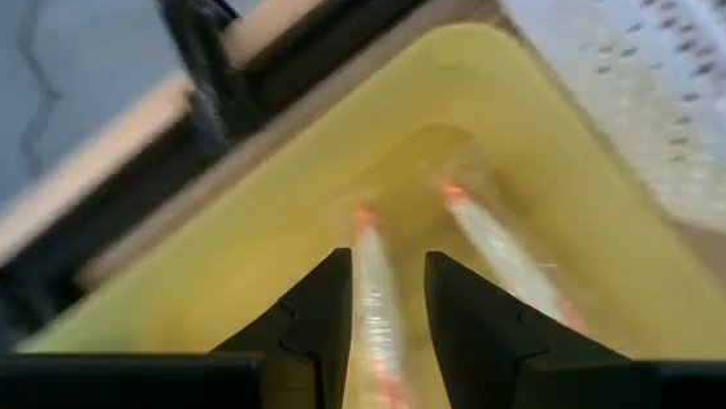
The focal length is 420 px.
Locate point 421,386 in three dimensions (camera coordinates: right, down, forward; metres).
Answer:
(0.023, 0.072, 0.166)

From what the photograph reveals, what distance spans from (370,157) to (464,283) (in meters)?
0.078

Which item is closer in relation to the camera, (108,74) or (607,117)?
(607,117)

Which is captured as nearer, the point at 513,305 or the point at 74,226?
the point at 513,305

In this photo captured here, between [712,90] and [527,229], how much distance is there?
0.074m

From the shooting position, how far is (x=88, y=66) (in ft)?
3.499

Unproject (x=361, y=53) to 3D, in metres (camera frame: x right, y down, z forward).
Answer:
(-0.001, -0.059, 0.165)

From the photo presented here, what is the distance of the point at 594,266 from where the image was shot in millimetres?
163

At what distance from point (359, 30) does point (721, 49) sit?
123mm

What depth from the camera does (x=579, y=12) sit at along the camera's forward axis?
0.514ft

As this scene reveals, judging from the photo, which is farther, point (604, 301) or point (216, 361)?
point (604, 301)

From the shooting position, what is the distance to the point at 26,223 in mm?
165

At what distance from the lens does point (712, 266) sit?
15.8cm

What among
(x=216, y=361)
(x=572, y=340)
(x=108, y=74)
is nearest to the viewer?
(x=216, y=361)

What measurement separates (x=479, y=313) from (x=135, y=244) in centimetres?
14.9

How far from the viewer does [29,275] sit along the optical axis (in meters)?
0.162

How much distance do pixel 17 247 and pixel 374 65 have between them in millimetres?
161

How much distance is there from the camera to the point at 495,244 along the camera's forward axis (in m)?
0.158

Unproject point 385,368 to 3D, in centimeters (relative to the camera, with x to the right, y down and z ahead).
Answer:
(0.8, 6.1, 15.7)

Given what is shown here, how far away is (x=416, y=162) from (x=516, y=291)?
0.061 m

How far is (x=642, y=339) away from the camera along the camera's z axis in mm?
161

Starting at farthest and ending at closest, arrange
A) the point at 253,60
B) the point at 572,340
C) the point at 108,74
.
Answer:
1. the point at 108,74
2. the point at 253,60
3. the point at 572,340

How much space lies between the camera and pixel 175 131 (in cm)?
15.8
